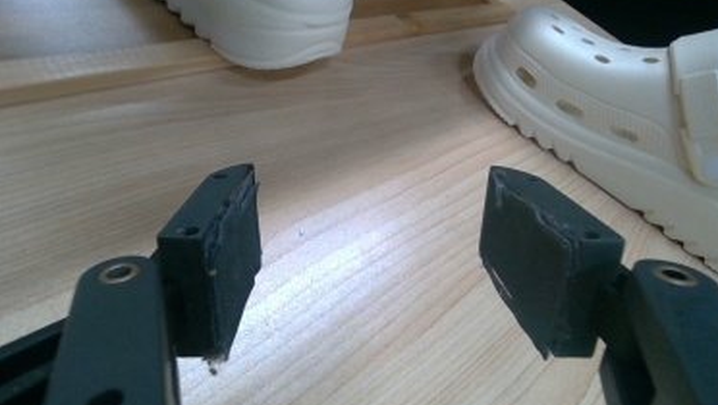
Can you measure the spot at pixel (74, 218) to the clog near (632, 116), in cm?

Approximately 31.1 cm

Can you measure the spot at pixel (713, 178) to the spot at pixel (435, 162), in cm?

Approximately 16.7 cm

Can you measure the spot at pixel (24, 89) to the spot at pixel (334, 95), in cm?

Approximately 16.6 cm

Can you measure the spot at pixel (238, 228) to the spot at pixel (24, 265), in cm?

Approximately 11.8 cm

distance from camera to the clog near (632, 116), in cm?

Approximately 26.6 cm

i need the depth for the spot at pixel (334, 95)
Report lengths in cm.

Approximately 27.4 cm

